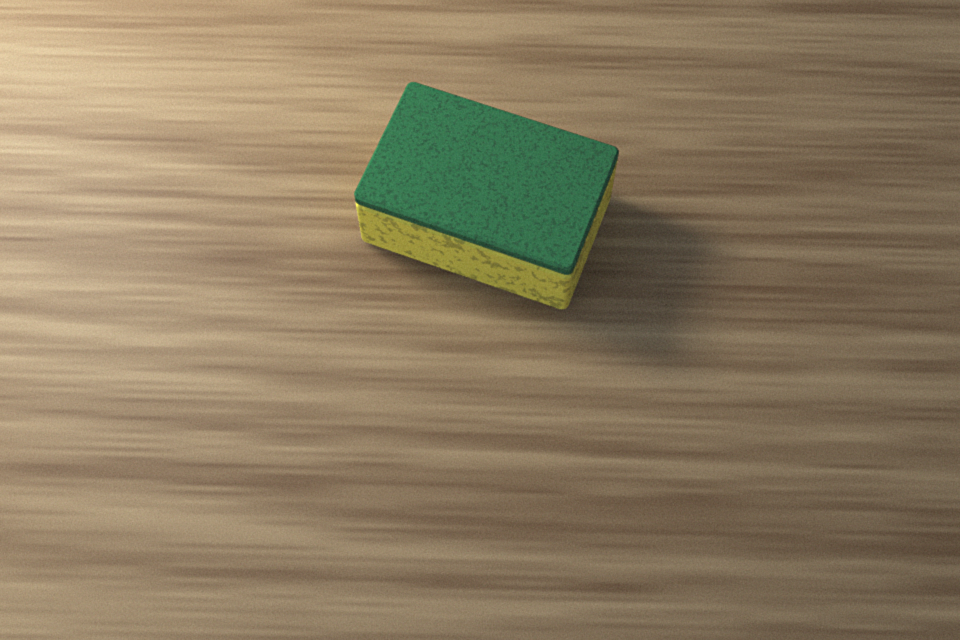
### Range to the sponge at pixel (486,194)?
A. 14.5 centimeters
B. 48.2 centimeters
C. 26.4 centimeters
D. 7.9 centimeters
B.

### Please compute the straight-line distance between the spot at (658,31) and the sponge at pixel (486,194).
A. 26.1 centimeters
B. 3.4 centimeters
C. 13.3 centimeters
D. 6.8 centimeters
C.

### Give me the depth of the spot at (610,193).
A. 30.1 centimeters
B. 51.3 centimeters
B.

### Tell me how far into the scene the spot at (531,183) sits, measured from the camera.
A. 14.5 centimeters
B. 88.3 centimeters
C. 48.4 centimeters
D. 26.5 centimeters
C.

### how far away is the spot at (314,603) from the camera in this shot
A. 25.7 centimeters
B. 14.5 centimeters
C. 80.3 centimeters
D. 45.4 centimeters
D.

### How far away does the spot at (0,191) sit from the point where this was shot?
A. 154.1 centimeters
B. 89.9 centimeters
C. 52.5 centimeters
C.

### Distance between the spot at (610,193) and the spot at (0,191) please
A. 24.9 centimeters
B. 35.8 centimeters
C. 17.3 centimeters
A.

